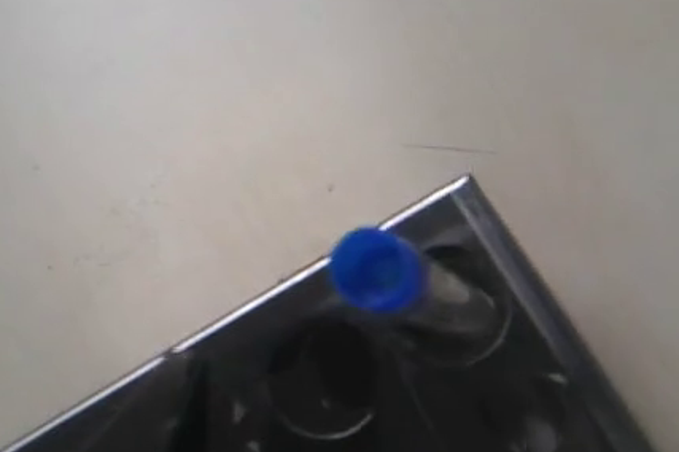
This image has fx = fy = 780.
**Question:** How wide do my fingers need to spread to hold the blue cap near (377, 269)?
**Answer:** ~13 mm

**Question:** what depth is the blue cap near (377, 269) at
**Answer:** ~111 mm

